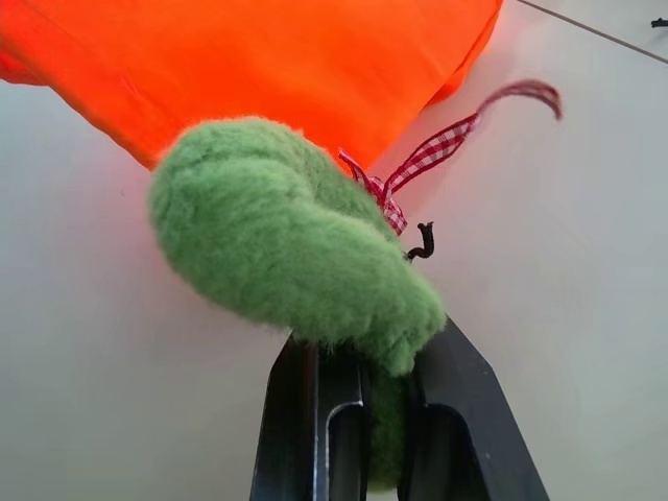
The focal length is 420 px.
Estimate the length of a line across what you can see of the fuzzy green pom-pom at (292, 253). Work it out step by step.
Actual span ≈ 5.0 cm
Endpoints: (180, 137), (407, 373)
Span in the image = √((407 - 180)² + (373 - 137)²) = 327 px
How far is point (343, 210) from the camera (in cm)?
8.7
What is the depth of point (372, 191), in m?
0.10
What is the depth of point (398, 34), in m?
0.15
